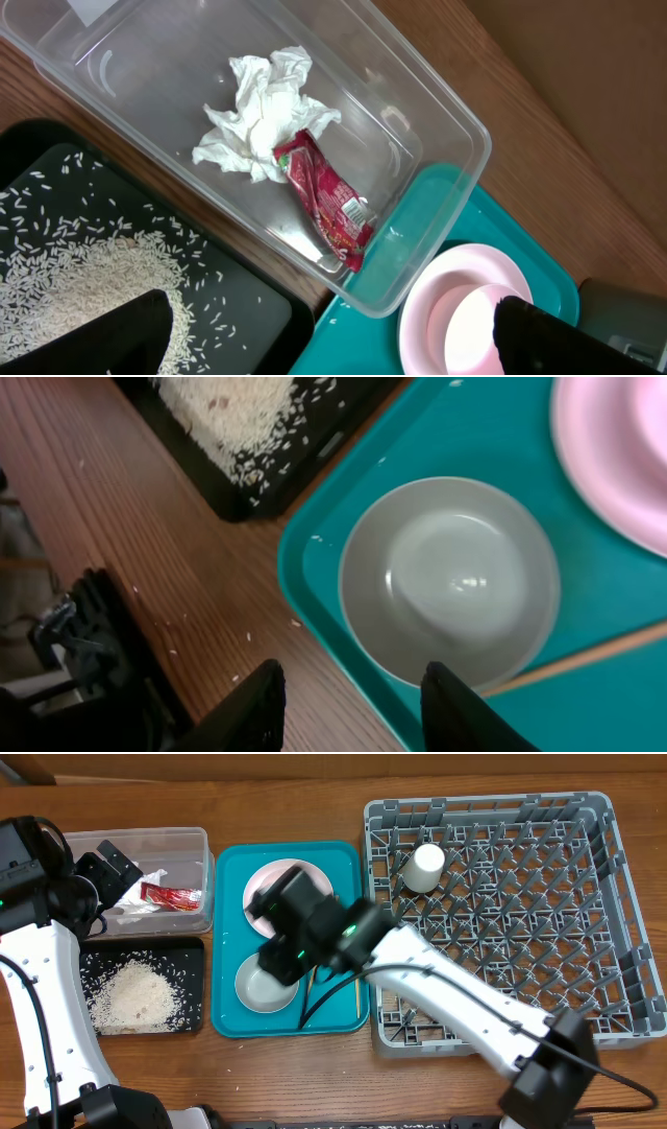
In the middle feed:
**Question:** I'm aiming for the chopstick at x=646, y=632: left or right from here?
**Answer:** Right

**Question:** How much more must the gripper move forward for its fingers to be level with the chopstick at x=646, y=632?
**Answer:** 107mm

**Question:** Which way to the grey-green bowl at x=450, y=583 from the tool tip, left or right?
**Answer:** Right

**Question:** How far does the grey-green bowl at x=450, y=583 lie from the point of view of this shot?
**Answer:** 261mm

